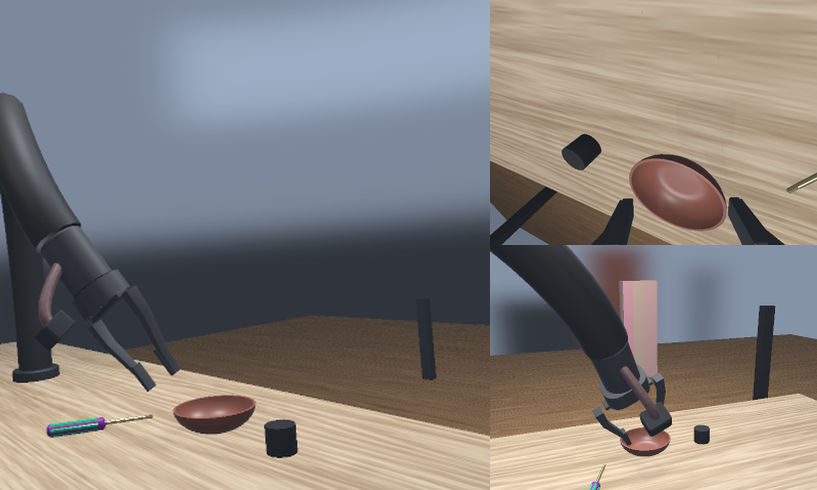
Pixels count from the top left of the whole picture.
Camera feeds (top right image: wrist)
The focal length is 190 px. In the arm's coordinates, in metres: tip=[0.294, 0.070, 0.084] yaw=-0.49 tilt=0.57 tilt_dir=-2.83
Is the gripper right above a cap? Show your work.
Cap: at (581, 152)
Spot straight below the gripper: (707, 142)
Error right in the picture ~ -0.138 m
Error up in the picture ~ -0.042 m
Picture right, in the arm's axes = (cos(yaw), sin(yaw)) = (cos(-0.49), sin(-0.49)) = (0.882, -0.471)
Picture up, in the arm's axes = (-sin(yaw), cos(yaw)) = (0.471, 0.882)
Move = error right * picture right + error up * picture up = -0.138 * (0.882, -0.471) + (-0.042) * (0.471, 0.882) = (-0.141, 0.028) m
New position = tip + move = (0.294, 0.070) + (-0.141, 0.028) = (0.153, 0.098) m
Distance to move = sqrt((-0.141)**2 + 0.028**2) = 0.144 m
Lined up (within 0.02 m)? 0.144 >= 0.02, so no
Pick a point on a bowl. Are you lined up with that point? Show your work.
Bowl: at (678, 192)
Spot straight below the gripper: (707, 142)
Error right in the picture ~ -0.023 m
Error up in the picture ~ -0.082 m
Picture right, in the arm's axes = (cos(yaw), sin(yaw)) = (cos(-0.49), sin(-0.49)) = (0.882, -0.471)
Picture up, in the arm's axes = (-sin(yaw), cos(yaw)) = (0.471, 0.882)
Move = error right * picture right + error up * picture up = -0.023 * (0.882, -0.471) + (-0.082) * (0.471, 0.882) = (-0.059, -0.061) m
New position = tip + move = (0.294, 0.070) + (-0.059, -0.061) = (0.235, 0.009) m
Distance to move = sqrt((-0.059)**2 + (-0.061)**2) = 0.085 m
Lined up (within 0.02 m)? 0.085 >= 0.02, so no
